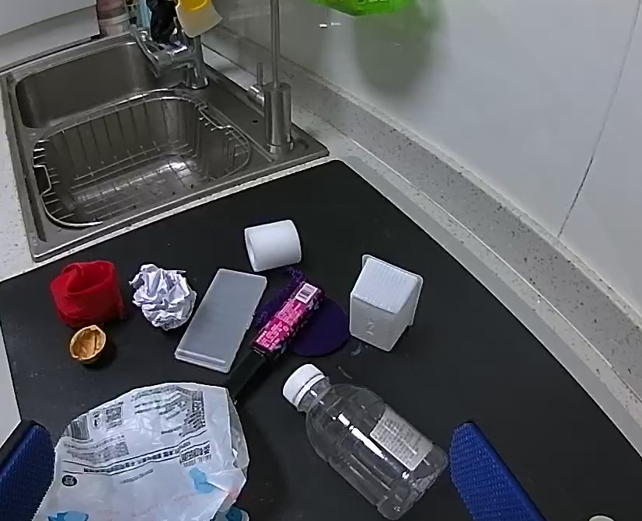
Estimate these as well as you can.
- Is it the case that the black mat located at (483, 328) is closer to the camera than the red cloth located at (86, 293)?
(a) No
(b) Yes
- (a) No
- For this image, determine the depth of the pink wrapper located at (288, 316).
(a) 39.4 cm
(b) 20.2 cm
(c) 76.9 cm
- (a) 39.4 cm
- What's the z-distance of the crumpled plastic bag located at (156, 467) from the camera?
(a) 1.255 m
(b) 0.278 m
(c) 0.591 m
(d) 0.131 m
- (b) 0.278 m
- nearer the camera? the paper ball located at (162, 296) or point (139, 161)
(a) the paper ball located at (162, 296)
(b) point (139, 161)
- (a) the paper ball located at (162, 296)
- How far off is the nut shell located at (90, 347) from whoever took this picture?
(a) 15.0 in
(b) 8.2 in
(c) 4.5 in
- (a) 15.0 in
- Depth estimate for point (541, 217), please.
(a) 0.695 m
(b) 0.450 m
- (b) 0.450 m
